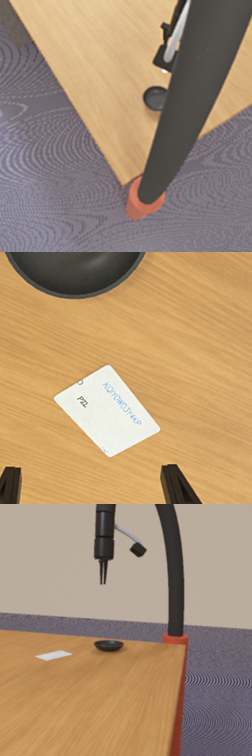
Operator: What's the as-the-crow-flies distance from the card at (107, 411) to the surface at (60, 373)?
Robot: Around 5.6 cm.
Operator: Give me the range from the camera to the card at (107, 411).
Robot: Around 37.2 cm.
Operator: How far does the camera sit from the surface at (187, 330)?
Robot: Around 34.0 cm.
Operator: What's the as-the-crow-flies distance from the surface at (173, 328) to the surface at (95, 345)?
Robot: Around 5.9 cm.
